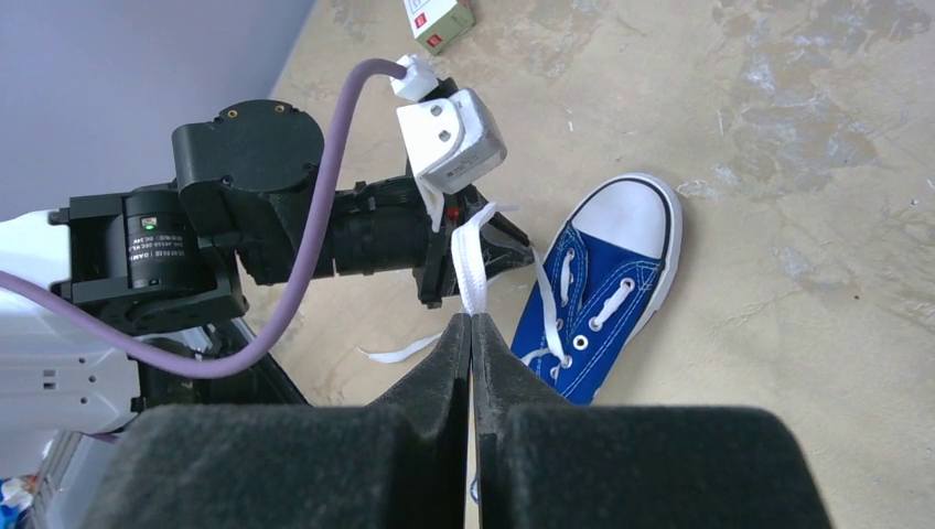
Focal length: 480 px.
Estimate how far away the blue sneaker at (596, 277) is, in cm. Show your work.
True size ≈ 8.6 cm
Endpoints: (551, 245), (650, 315)
Apparent size = √((650 - 551)² + (315 - 245)²) = 121 px
Distance = focal length · true size / apparent size = 480 · 8.6 / 121 = 34.1 cm
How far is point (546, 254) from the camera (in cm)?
36.8
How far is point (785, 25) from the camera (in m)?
0.325
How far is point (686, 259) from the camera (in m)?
0.339
